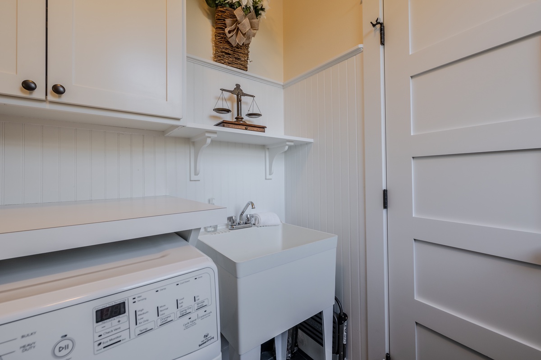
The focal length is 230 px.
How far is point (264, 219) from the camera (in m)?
1.559
